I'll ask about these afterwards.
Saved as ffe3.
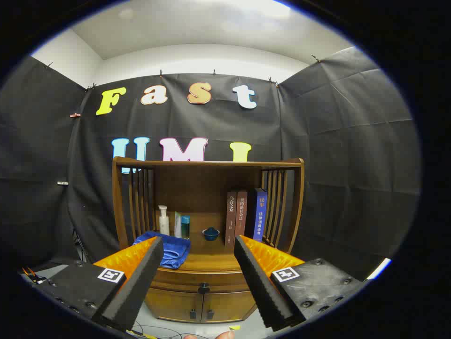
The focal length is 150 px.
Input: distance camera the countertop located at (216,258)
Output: Roughly 17.9 inches.
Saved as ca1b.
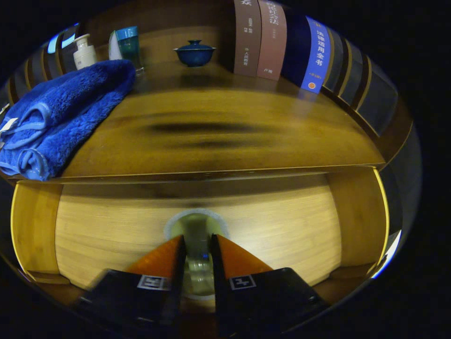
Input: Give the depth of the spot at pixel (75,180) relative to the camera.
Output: Roughly 2.6 inches.
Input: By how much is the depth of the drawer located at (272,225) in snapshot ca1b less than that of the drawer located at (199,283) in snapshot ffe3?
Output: 7.1 inches.
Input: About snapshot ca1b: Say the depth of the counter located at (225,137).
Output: Roughly 3.9 inches.
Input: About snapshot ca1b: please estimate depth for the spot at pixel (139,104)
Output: Roughly 4.6 inches.
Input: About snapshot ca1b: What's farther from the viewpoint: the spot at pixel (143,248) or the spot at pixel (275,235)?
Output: The spot at pixel (275,235).
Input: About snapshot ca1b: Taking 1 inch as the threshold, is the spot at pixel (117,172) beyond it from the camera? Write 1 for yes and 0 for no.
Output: 1
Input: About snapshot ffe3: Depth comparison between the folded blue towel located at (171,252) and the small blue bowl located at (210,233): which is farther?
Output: The small blue bowl.
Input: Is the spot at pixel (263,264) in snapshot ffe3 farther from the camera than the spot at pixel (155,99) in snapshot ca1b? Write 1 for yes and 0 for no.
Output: 0
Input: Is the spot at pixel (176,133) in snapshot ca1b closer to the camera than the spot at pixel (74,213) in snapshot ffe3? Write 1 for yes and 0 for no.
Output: 1
